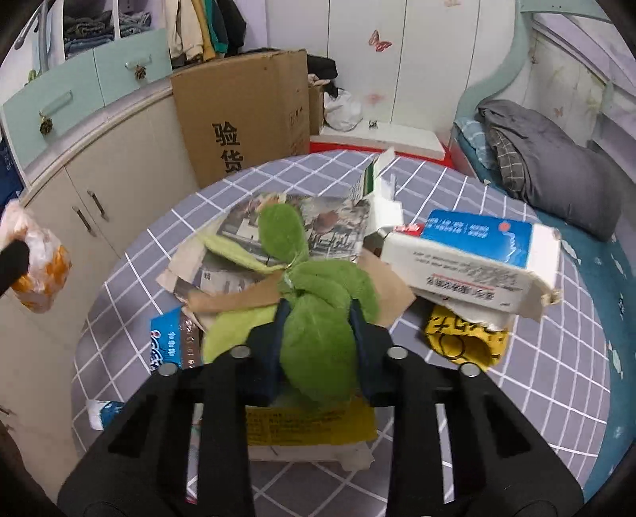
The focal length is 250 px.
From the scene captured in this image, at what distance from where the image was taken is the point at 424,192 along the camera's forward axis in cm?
27.1

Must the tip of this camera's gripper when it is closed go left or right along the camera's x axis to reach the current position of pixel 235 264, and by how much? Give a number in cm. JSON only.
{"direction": "left", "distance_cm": 5.8}

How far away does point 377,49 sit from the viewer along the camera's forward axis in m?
0.975

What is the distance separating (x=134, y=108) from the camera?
55.2 cm

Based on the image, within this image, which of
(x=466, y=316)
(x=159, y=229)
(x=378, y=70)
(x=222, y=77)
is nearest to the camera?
(x=466, y=316)

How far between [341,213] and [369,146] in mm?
1096

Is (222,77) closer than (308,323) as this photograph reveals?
No

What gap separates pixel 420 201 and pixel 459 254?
0.157 metres

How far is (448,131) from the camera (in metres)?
1.213

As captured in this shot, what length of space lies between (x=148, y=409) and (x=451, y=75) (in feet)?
5.068

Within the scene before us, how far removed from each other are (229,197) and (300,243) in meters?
0.168

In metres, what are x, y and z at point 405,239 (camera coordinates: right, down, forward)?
(0.053, -0.004, 0.145)

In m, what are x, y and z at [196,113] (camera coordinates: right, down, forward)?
(-0.455, -0.490, 0.731)

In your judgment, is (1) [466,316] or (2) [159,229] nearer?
(1) [466,316]

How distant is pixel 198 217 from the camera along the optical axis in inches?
9.61

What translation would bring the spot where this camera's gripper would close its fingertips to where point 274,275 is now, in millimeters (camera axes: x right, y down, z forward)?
(-26, -20, 4)

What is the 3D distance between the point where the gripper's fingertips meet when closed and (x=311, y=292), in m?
0.025

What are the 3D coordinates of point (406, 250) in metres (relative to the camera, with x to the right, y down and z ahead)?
(0.053, 0.003, 0.142)

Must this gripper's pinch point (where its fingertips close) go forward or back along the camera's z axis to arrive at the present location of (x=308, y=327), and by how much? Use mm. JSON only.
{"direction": "back", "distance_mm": 37}

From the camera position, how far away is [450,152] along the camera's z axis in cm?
121.7

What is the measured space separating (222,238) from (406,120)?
142.7cm

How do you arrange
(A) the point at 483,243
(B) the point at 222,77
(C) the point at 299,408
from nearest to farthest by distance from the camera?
(C) the point at 299,408 → (A) the point at 483,243 → (B) the point at 222,77

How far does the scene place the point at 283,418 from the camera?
0.280ft

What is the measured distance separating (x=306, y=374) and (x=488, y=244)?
14.7cm

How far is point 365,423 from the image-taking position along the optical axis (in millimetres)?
85

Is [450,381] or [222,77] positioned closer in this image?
[450,381]

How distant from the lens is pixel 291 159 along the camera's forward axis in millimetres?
320
